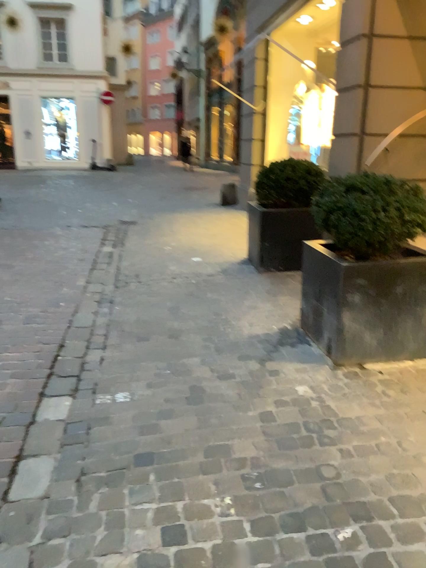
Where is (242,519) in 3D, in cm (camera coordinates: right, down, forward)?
(10, 82, 160)

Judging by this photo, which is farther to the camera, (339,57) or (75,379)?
(339,57)

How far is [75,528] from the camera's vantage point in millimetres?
1568

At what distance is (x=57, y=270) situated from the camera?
450cm

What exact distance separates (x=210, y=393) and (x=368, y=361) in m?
0.95

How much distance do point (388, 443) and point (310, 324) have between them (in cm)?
117

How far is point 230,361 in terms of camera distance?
2.74m

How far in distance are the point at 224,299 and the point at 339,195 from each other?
1426 millimetres

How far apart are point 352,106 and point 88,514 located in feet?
12.8

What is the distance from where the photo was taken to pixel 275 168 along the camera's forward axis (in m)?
4.41

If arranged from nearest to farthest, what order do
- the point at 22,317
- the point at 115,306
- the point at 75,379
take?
1. the point at 75,379
2. the point at 22,317
3. the point at 115,306

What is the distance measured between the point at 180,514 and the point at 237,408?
0.71 m

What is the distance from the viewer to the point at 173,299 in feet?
12.4

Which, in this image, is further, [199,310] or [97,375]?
[199,310]

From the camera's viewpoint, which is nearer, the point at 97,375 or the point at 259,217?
the point at 97,375

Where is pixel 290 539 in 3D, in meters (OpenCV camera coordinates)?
(0.25, 0.85, 1.52)

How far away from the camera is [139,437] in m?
2.05

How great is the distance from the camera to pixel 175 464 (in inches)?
73.7

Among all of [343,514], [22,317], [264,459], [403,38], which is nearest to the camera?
[343,514]

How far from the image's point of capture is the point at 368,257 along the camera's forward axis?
270 cm

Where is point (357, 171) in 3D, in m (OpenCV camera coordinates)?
(1.32, -0.97, 4.27)

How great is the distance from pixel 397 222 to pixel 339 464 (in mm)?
1249

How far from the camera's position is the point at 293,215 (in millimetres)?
4312
